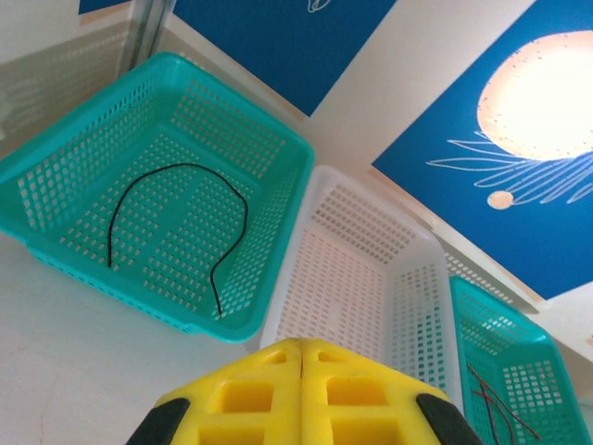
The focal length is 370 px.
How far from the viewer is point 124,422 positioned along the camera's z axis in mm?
334

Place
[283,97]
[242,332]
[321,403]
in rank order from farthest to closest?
[283,97], [242,332], [321,403]

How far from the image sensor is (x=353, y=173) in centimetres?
61.1

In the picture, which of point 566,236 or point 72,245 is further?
point 566,236

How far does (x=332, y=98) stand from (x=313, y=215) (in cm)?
18.6

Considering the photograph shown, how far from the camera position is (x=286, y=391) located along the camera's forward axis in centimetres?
6.6

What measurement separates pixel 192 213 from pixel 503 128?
44.4cm

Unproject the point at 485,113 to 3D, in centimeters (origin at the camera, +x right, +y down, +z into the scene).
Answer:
(25.6, -14.8, 49.3)

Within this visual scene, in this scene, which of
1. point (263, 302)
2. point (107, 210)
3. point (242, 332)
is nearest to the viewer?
point (242, 332)

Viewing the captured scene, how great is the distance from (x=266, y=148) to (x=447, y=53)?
282 mm

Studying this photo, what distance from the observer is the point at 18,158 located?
1.011 feet

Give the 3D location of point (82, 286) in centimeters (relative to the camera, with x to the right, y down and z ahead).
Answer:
(-22.5, 6.7, 37.8)

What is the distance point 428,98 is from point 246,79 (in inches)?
10.70

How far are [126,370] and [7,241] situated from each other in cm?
17.8

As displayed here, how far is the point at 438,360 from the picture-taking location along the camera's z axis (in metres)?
0.475

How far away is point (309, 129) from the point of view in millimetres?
583

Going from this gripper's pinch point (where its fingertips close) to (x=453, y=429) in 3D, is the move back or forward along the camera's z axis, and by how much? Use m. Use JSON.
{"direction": "back", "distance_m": 0.039}

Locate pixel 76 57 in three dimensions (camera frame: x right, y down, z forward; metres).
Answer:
(-0.282, -0.209, 0.460)

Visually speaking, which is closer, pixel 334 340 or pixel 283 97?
pixel 334 340

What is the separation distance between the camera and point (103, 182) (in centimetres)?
45.2

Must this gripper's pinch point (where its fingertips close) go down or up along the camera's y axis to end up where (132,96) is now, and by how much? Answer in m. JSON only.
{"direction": "up", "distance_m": 0.191}

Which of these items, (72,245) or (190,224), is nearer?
(72,245)

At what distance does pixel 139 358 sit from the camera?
370 mm

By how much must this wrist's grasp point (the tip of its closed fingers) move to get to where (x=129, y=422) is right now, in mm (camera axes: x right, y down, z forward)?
(-158, 151, 242)

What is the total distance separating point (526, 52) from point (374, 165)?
245mm

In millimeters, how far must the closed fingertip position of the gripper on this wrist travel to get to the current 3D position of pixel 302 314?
420

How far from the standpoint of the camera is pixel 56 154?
0.350 m
